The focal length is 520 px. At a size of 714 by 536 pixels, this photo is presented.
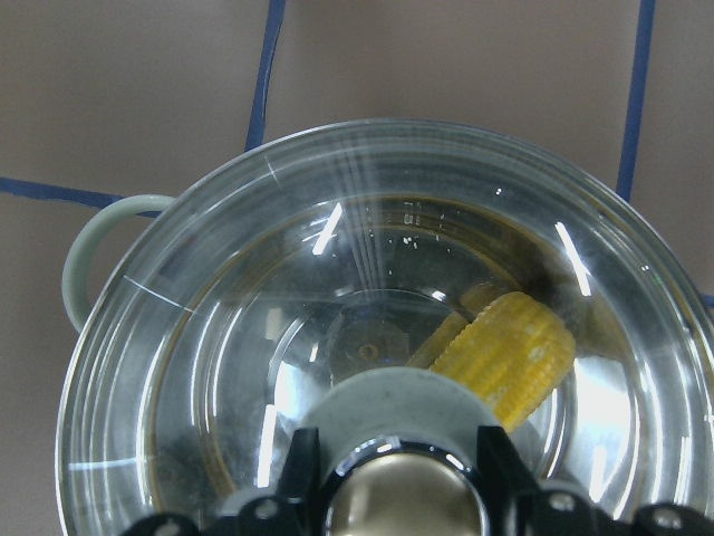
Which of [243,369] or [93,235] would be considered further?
[243,369]

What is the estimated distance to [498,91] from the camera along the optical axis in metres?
0.335

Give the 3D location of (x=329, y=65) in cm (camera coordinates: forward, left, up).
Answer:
(33.2, 1.9, 13.0)

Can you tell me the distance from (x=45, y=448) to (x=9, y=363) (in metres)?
0.058

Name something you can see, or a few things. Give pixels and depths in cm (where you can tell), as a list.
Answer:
- round clear glass domed lid (335,258)
- yellow corn cob (509,352): 24.0 cm
- shiny metal-ringed knob (402,509): 13.0 cm

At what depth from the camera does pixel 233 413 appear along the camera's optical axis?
246 millimetres

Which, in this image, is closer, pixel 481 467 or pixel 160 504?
pixel 481 467

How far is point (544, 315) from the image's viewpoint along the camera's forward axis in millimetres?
242

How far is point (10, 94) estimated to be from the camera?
0.327m

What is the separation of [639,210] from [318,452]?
288 millimetres

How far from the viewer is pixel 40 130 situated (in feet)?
1.073

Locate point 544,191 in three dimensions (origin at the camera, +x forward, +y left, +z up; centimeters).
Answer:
(20.1, -7.2, 3.0)

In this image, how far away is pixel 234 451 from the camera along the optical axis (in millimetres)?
247

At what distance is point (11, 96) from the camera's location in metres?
0.327

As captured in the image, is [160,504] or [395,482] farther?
[160,504]

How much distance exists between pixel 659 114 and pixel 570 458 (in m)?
0.231

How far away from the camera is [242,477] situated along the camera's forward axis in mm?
250

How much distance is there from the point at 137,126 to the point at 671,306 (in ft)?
1.014
